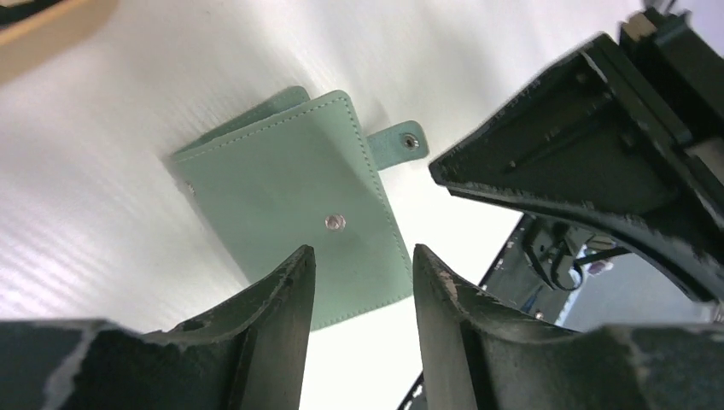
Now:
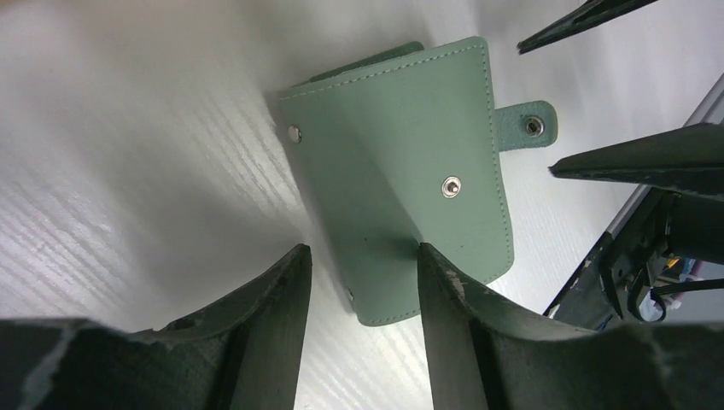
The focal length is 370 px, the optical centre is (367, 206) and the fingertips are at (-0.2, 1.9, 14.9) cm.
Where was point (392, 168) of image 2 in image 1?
[280, 210]
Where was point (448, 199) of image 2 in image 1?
[334, 232]
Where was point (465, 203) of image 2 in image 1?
[351, 234]
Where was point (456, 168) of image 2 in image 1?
[336, 205]
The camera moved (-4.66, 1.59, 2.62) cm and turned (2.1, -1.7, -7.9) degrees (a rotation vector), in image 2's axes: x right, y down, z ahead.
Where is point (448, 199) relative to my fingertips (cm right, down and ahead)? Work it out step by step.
Match in image 1: (334, 232)
Lens distortion: small
With the camera's turn undone = (334, 232) rotated by (-2.1, 1.7, 7.9) degrees = (341, 242)
Parallax in x = 341 - 448 = -107 px
Pixels from centre = 341 - 367 = -26 px
Depth = (focal length * move right - pixels from centre * move ahead) / parallax = (370 * (-4.66) - (-26) * 2.62) / (-107) = (-1724.2 - (-68.12)) / (-107) = -1656.08 / (-107) = 15.5 cm
Right of the camera = (x - centre x) * depth / focal length = (448 - 367) * 15.5 / 370 = 3.4 cm
Down from the camera = (y - centre y) * depth / focal length = (199 - 206) * 15.5 / 370 = -0.3 cm
Offset = (right, down, depth) - fingertips = (3.4, -0.3, 15.5) - (-0.2, 1.9, 14.9) = (3.6, -2.2, 0.6) cm
Would closing now pinch that exact spot? no
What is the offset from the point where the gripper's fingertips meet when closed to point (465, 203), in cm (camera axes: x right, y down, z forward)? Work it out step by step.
Match in image 1: (351, 234)
Lens distortion: small
With the camera's turn undone = (351, 234) rotated by (-2.1, 1.7, 7.9) degrees = (357, 246)
Parallax in x = 357 - 465 = -108 px
Pixels from centre = 357 - 367 = -10 px
Depth = (focal length * move right - pixels from centre * move ahead) / parallax = (370 * (-4.66) - (-10) * 2.62) / (-108) = (-1724.2 - (-26.2)) / (-108) = -1698 / (-108) = 15.7 cm
Right of the camera = (x - centre x) * depth / focal length = (465 - 367) * 15.7 / 370 = 4.2 cm
Down from the camera = (y - centre y) * depth / focal length = (203 - 206) * 15.7 / 370 = -0.1 cm
Offset = (right, down, depth) - fingertips = (4.2, -0.1, 15.7) - (-0.2, 1.9, 14.9) = (4.4, -2.0, 0.8) cm
Would closing now pinch that exact spot? no
